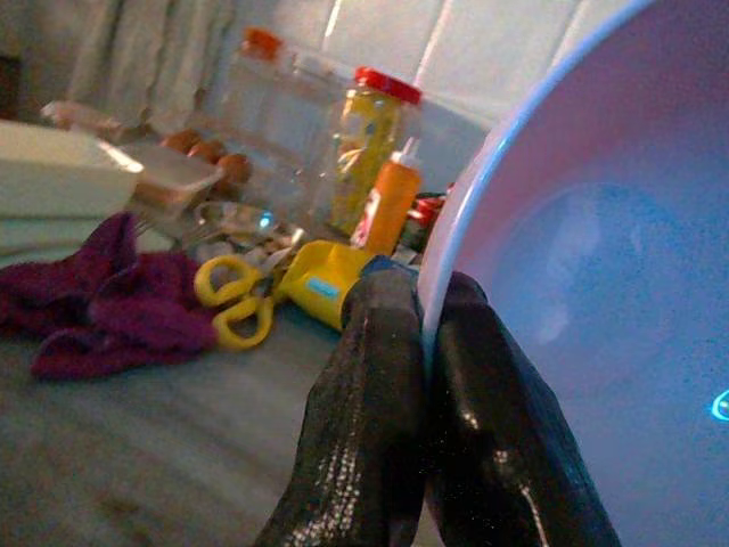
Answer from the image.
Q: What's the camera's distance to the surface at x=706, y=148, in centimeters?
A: Depth: 12 centimeters.
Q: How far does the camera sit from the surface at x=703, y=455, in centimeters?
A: 14 centimeters or so.
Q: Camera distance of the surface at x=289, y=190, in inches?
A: Somewhere near 29 inches.
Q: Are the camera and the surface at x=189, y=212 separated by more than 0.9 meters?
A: no
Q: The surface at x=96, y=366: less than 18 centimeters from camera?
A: no
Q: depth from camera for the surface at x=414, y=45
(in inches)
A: The surface at x=414, y=45 sits about 30 inches away.
